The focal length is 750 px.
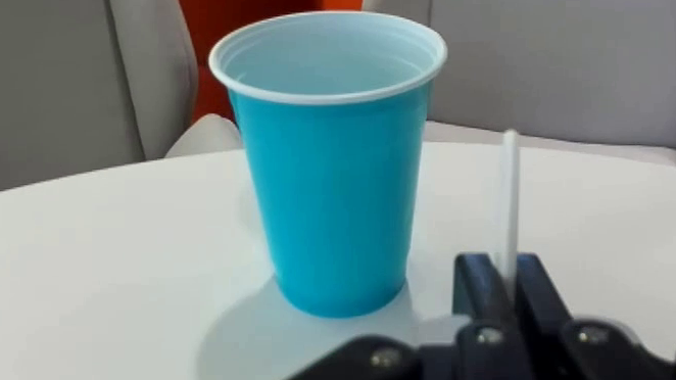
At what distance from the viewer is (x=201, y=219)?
1.374 ft

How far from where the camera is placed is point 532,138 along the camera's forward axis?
1.162m

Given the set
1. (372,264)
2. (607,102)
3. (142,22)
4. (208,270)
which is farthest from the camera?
(607,102)

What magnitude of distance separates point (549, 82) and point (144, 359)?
0.932 meters

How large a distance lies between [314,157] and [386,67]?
6.9cm

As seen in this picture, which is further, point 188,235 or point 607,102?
point 607,102

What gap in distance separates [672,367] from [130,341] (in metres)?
0.261

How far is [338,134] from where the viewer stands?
280 millimetres

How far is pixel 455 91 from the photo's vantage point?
1169 millimetres

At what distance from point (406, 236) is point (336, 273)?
1.53 inches

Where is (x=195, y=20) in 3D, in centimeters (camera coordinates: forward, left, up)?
(131.4, 24.5, 29.1)

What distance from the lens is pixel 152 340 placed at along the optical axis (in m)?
0.333

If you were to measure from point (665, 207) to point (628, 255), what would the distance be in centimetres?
5.3

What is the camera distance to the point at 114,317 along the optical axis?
13.77 inches

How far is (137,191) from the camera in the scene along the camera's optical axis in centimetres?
44.8

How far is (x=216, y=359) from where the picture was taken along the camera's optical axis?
1.058ft

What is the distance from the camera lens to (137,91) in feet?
3.131

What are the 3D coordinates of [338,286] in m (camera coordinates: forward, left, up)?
(0.331, 0.000, -0.043)

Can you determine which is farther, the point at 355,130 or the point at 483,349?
the point at 355,130

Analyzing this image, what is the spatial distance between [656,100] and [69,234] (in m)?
0.936

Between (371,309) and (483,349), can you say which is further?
(371,309)

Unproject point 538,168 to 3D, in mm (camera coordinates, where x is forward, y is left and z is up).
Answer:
(451, -121, 13)

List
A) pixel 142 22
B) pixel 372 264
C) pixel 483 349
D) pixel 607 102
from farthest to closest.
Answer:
1. pixel 607 102
2. pixel 142 22
3. pixel 372 264
4. pixel 483 349
